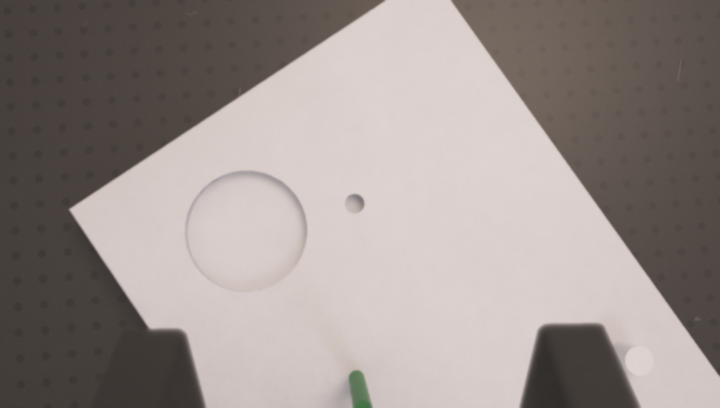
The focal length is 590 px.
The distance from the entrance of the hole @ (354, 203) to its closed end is 0.4 cm.
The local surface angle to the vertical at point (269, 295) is 90°.
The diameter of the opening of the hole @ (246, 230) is 3.7 cm.
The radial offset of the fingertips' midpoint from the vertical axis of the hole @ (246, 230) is 3.9 cm.
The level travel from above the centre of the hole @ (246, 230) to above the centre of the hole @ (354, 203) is 3.4 cm.
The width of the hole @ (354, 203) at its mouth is 0.6 cm.
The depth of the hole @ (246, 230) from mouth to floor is 0.4 cm.
